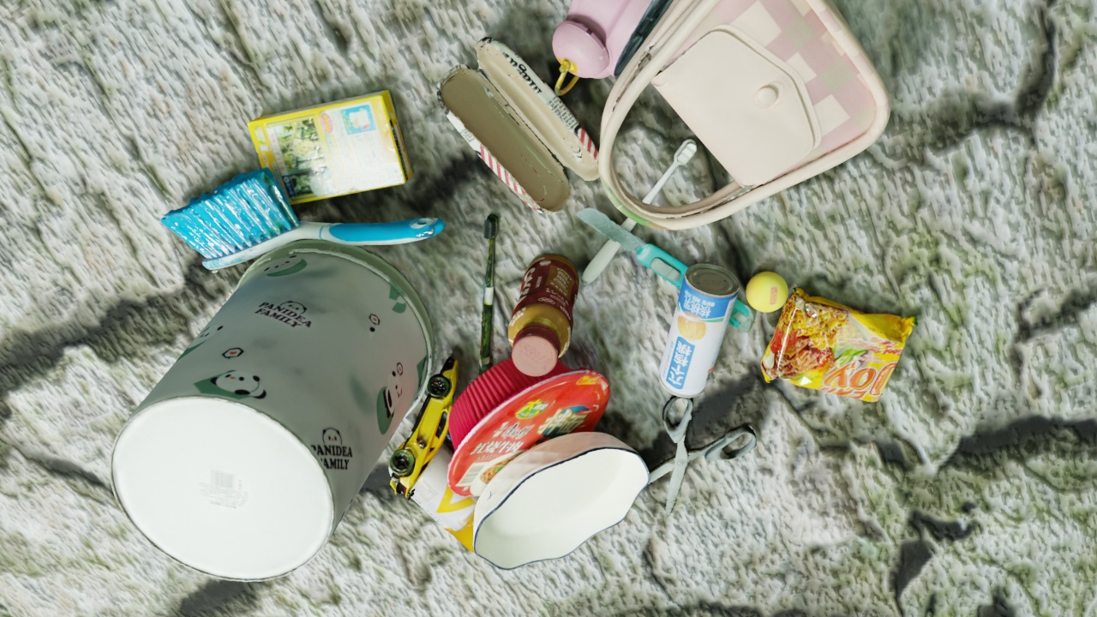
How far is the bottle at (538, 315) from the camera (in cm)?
73.6
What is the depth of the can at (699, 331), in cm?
78.4
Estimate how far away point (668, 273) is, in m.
0.78
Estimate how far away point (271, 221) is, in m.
0.71
